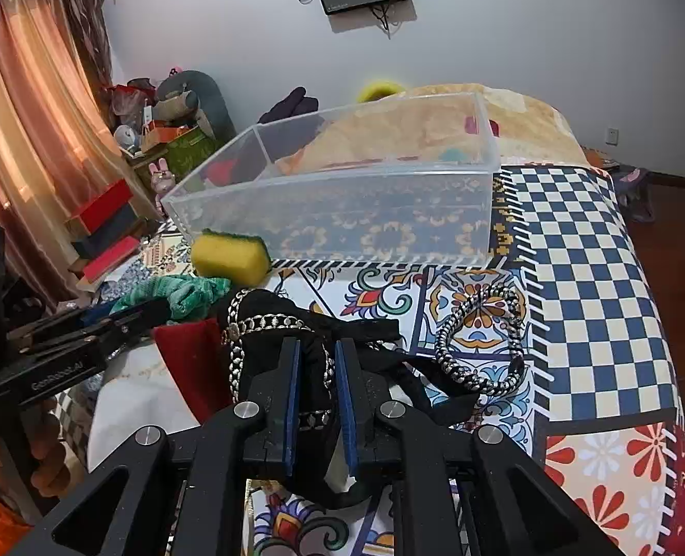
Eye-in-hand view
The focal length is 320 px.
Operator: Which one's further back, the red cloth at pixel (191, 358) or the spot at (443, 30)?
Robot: spot at (443, 30)
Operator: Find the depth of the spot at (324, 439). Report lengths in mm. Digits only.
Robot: 92
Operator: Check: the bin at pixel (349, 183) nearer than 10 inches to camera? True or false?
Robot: true
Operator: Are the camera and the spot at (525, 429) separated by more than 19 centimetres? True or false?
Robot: false
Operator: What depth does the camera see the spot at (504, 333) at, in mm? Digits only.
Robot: 156
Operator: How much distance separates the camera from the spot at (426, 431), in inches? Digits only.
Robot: 2.7
